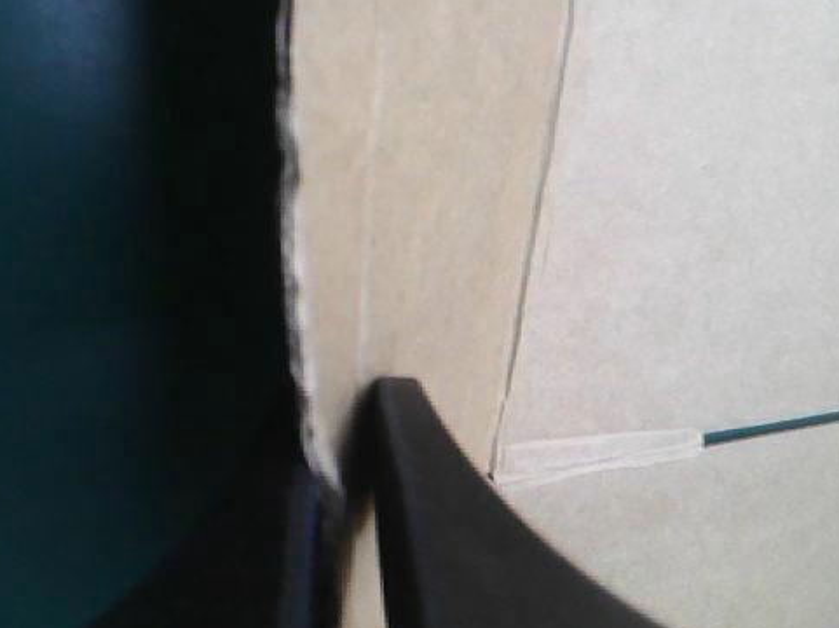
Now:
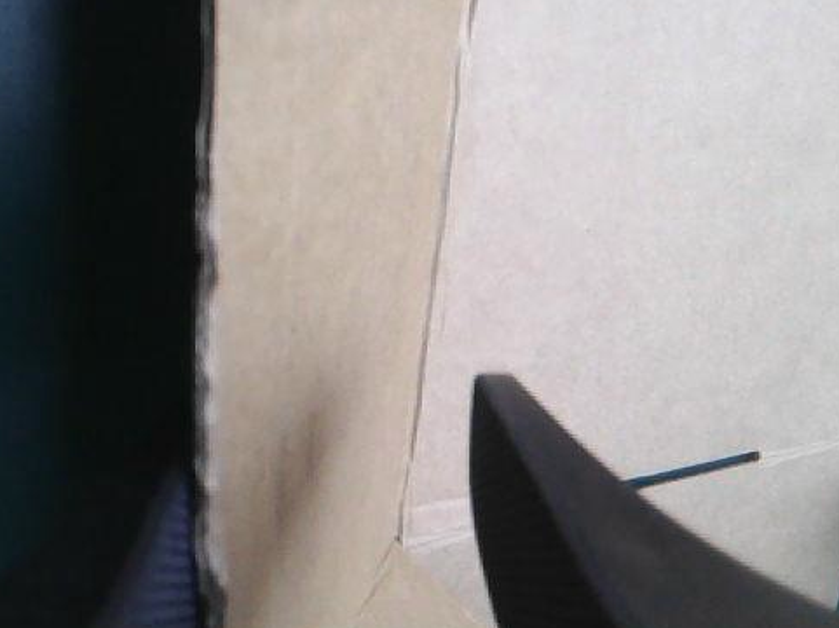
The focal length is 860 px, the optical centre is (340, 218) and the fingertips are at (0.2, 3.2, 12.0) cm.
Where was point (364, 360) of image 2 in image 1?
[452, 287]
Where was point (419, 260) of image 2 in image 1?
[519, 192]
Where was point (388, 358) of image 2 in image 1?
[480, 289]
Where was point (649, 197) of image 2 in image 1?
[772, 135]
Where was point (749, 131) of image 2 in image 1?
out of view
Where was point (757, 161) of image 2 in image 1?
out of view
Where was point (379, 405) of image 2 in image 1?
[469, 336]
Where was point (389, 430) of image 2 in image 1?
[482, 363]
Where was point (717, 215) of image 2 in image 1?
out of view
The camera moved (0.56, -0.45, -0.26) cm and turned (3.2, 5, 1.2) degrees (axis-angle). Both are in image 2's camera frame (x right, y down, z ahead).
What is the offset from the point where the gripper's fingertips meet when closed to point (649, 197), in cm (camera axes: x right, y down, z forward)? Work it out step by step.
Match in image 1: (772, 135)
Lens distortion: small, but the shift is too small to rely on once the turn is undone
Estimated depth ≈ 21.2 cm
Right of the camera = (x - centre x) * depth / focal length = (649 - 340) * 21.2 / 860 = 7.6 cm
Down from the camera = (y - centre y) * depth / focal length = (197 - 218) * 21.2 / 860 = -0.5 cm
Offset = (right, down, depth) - fingertips = (7.6, -0.5, 21.2) - (0.2, 3.2, 12.0) = (7.4, -3.7, 9.2) cm
Between the fingers? no
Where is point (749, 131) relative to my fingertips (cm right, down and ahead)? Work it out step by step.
Match in image 1: out of view, so can't triangulate
Estimated depth ≈ 22.0 cm
Right of the camera ≈ 10.3 cm
Down from the camera ≈ -2.2 cm
Offset = (right, down, depth) - fingertips = (10.3, -2.2, 22.0) - (0.2, 3.2, 12.0) = (10.1, -5.4, 10.0) cm
Between the fingers? no
